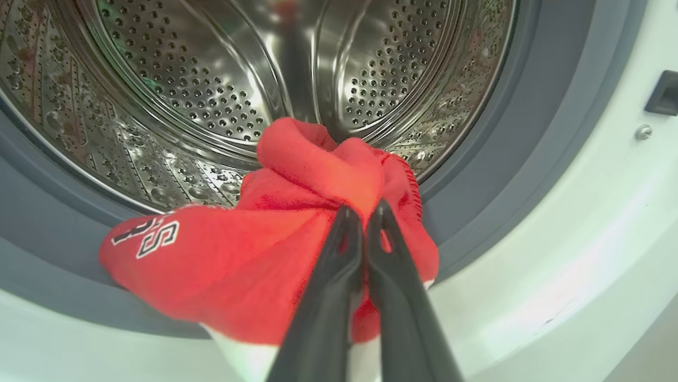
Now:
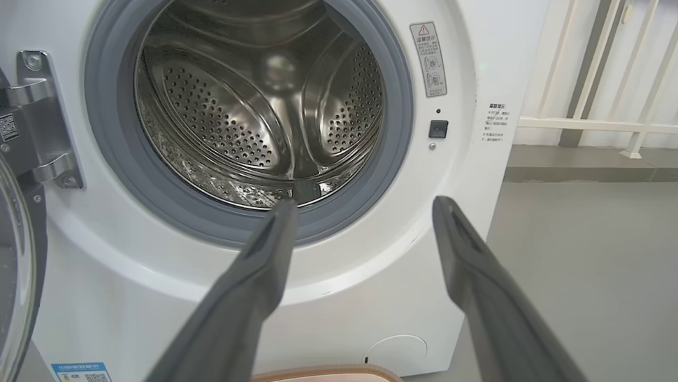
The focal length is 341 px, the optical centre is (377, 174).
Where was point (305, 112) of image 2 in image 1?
[318, 63]
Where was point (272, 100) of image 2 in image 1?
[267, 39]
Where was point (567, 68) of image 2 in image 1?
hidden
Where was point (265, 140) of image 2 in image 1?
[253, 103]
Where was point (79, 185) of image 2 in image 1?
out of view
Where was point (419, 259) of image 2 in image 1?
[547, 349]
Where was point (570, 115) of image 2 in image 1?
hidden
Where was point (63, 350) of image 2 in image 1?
out of view
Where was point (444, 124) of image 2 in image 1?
out of view
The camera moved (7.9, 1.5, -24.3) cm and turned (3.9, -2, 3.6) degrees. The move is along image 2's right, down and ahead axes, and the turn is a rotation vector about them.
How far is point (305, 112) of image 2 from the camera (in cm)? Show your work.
Same point in image 1: (318, 63)
Lens distortion: small
Corrected for the turn = (318, 63) rotated by (-3.9, 2, -3.6) degrees = (325, 92)
Disparity in x = 325 - 305 = 20 px
Pixels from centre = 325 - 377 = -52 px
Depth = (focal length * move right - pixels from centre * move ahead) / disparity = (341 * 7.9 - (-52) * (-24.3)) / 20 = (2693.9 - 1263.6) / 20 = 1430.3 / 20 = 71.5 cm
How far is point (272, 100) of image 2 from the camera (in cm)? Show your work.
Same point in image 1: (267, 39)
Lens distortion: small
Corrected for the turn = (267, 39) rotated by (-3.9, 2, -3.6) degrees = (275, 73)
Disparity in y = 73 - 100 = -27 px
Pixels from centre = 73 - 174 = -101 px
Depth = (focal length * move down - pixels from centre * move ahead) / disparity = (341 * 1.5 - (-101) * (-24.3)) / (-27) = (511.5 - 2454.3) / (-27) = -1942.8 / (-27) = 72.0 cm
